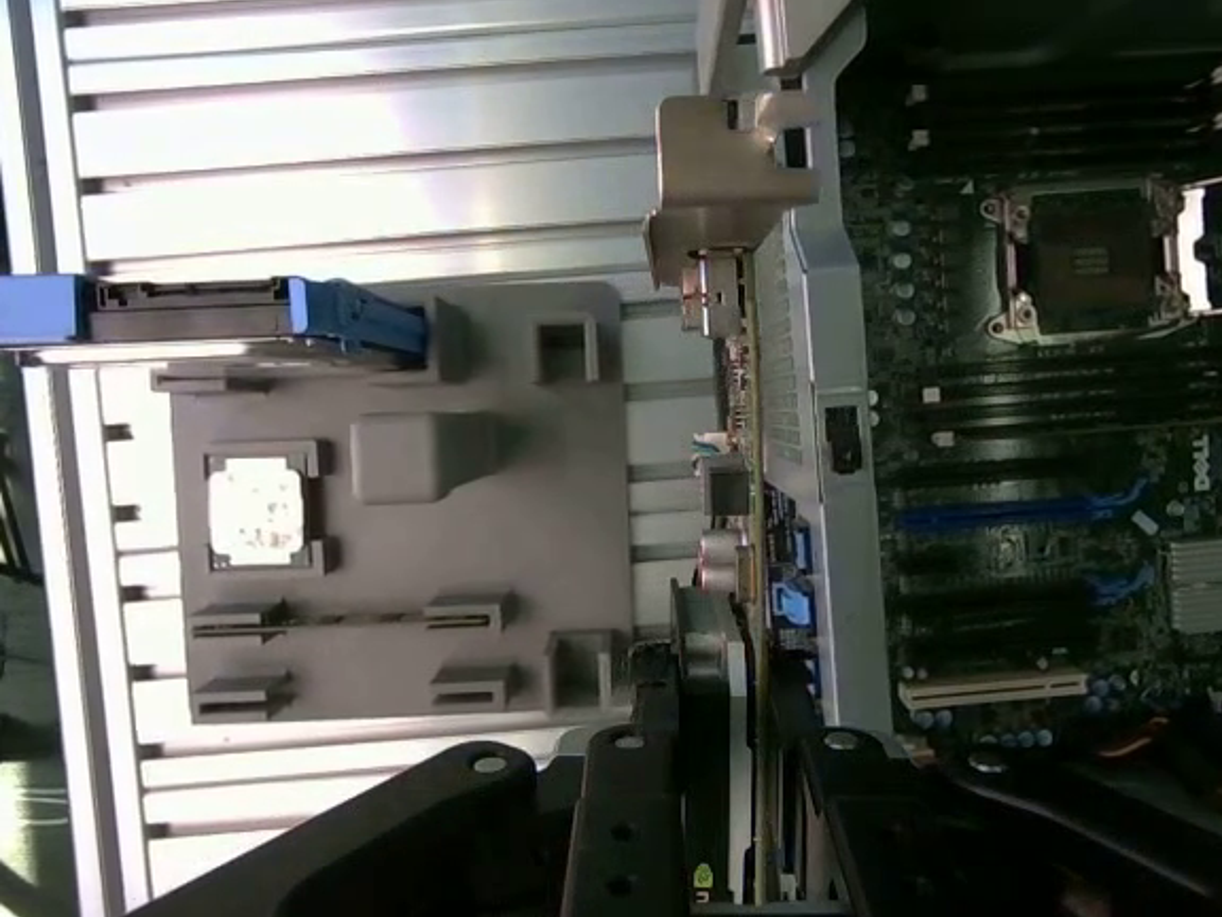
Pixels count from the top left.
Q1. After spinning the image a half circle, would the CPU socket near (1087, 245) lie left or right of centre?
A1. Left.

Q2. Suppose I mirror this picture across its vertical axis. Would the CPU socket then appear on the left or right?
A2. Left.

